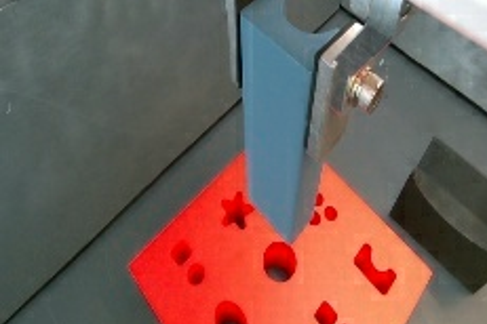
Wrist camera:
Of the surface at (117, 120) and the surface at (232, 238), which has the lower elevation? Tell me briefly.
Of the surface at (117, 120) and the surface at (232, 238), the surface at (232, 238) is lower.

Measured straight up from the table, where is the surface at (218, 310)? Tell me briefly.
The surface at (218, 310) is 4.2 cm above the table.

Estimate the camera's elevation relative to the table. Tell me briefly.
The lens's height over the table is 37.5 cm.

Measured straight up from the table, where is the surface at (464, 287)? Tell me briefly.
The surface at (464, 287) is 0.0 cm above the table.

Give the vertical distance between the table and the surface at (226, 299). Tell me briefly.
Measured up from the table, the surface at (226, 299) is at 4.9 cm.

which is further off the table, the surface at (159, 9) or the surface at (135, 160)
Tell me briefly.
Of the surface at (159, 9) and the surface at (135, 160), the surface at (159, 9) is higher.

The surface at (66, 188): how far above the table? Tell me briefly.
Relative to the table, the height of the surface at (66, 188) is 6.3 cm.

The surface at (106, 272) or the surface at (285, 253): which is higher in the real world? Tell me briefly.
The one that's higher is the surface at (285, 253).

